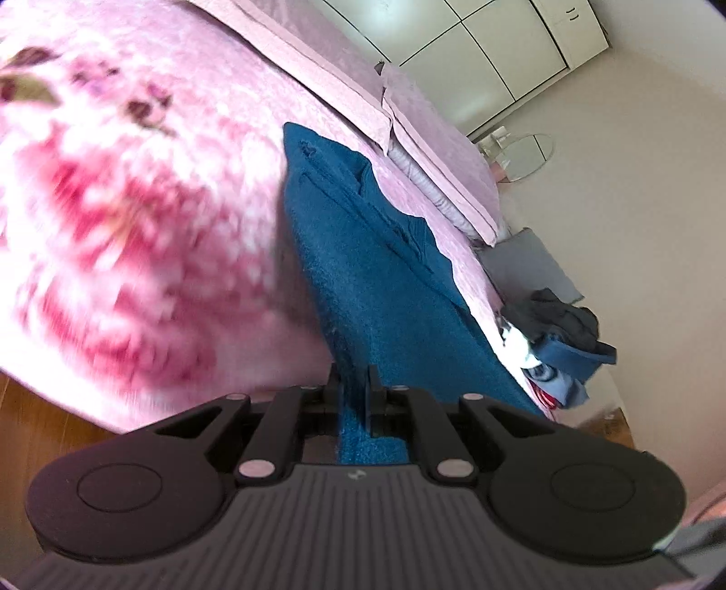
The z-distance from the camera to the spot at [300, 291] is 32.4 centimeters.
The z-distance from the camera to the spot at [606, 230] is 144.9 centimeters.
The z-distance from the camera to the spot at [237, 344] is 24.1 centimeters.
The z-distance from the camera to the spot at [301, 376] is 27.6 centimeters.
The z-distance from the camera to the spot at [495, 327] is 96.6 centimeters.
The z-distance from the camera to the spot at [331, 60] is 73.6 centimeters.
